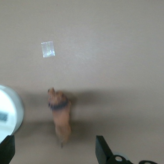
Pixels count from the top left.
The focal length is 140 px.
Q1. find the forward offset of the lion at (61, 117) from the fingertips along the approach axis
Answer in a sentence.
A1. In the pointing direction, the distance still to close between the jaws and the lion at (61, 117) is 7.2 cm.

